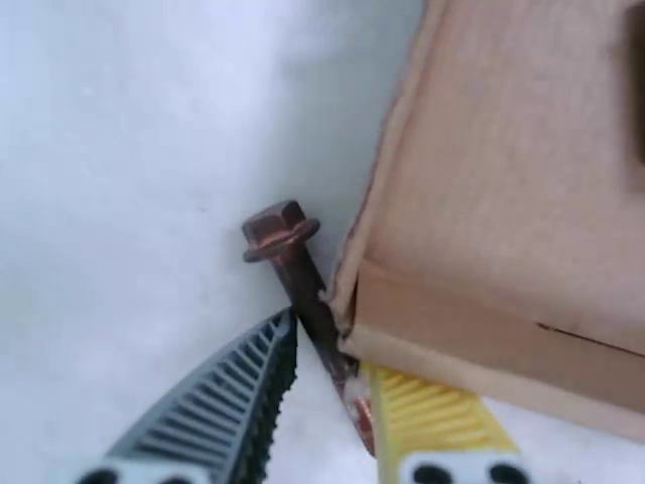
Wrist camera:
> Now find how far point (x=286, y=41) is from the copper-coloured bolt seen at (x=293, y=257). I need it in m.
I get 0.062 m.
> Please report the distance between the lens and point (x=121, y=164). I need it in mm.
It's 130 mm away.
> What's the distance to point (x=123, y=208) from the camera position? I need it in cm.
13.3 cm or so.
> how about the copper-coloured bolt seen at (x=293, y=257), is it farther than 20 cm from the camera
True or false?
false
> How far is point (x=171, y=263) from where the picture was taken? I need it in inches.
Somewhere near 5.4 in.
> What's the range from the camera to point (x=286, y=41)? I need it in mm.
Roughly 131 mm from the viewpoint.
